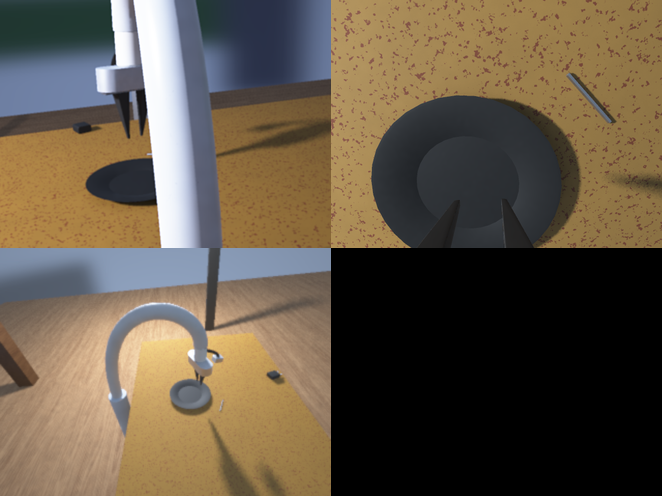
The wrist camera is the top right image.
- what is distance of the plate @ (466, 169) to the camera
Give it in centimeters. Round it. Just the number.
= 20
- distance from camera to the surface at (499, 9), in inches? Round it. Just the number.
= 7
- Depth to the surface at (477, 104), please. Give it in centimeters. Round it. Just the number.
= 17
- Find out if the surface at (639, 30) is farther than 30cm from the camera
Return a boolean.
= False
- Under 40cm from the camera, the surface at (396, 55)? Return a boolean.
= True
